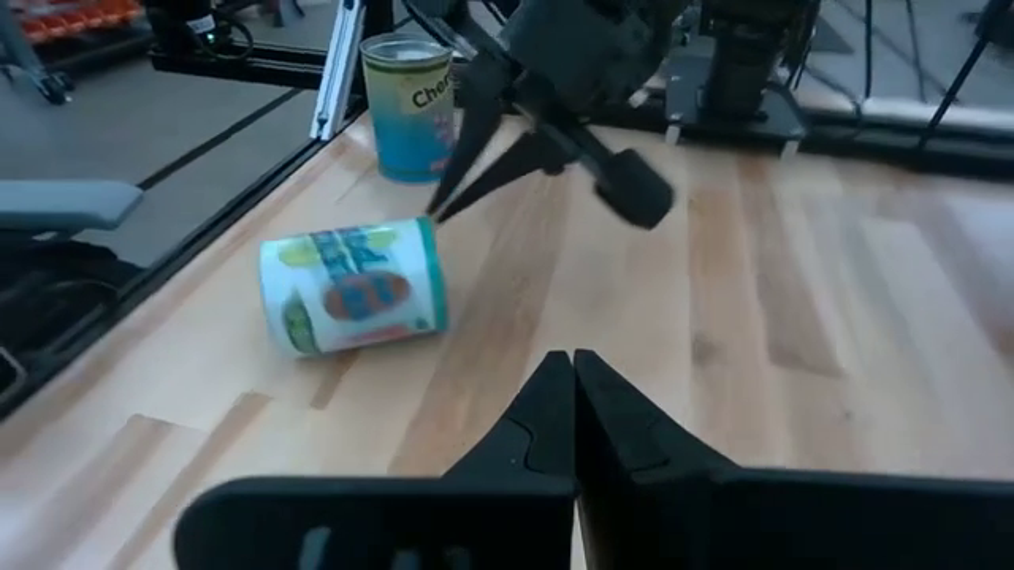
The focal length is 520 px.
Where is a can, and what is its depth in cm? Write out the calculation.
Position in the image: (406, 62)
Opposite edges: (404, 34), (413, 181)
Apparent size = sqrt((413 - 404)**2 + (181 - 34)**2) = 147 px
True size ~ 10.9 cm
Distance = focal length * true size / apparent size = 520 * 10.9 / 147 = 38.6 cm
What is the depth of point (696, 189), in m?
0.426
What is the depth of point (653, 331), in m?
0.301
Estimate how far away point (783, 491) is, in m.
0.035
